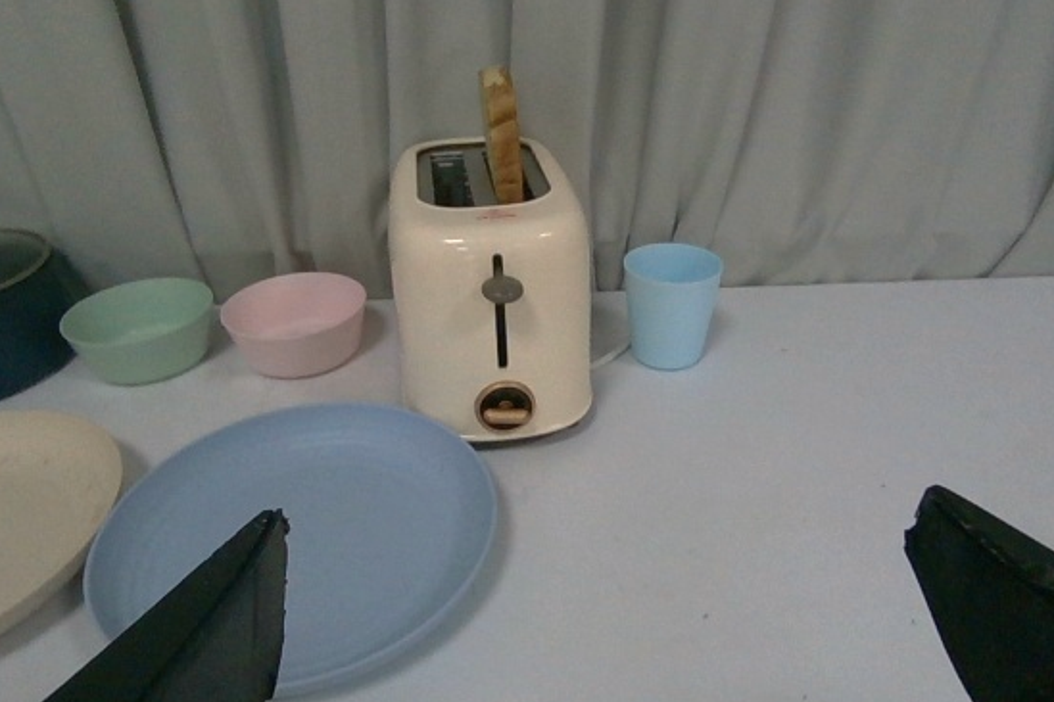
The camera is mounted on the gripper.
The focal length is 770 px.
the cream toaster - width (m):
0.128
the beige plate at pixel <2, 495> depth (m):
0.497
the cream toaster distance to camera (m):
0.464
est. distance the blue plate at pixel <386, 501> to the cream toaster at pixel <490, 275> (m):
0.159
